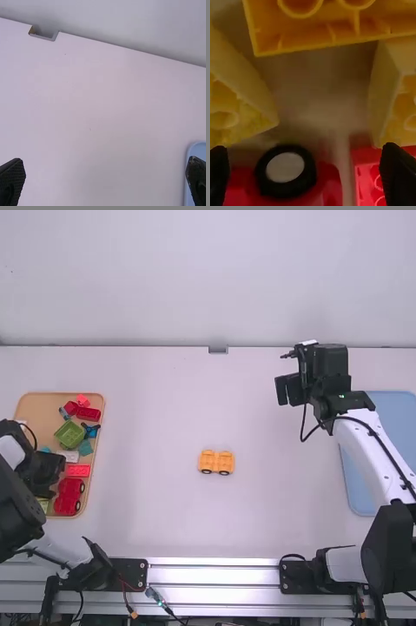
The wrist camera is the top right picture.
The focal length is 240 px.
**Question:** Horizontal and vertical move so the jaws point at the yellow brick at pixel (355,27)? [mm] No need to be exact.
**Answer:** Right 17 millimeters, up 51 millimeters.

**Question:** How far in the gripper's pointing direction does the yellow brick at pixel (355,27) lie beyond the fingertips? [mm] No need to be exact.
**Answer:** 8 millimeters.

